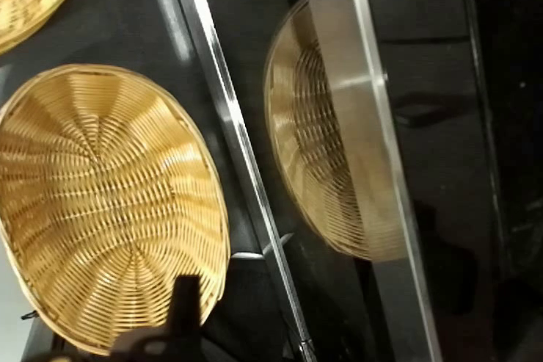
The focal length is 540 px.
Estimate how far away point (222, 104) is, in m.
0.411
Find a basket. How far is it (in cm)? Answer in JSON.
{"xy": [104, 198], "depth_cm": 44.6}
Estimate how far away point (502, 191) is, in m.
0.158
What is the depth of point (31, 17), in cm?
34.6
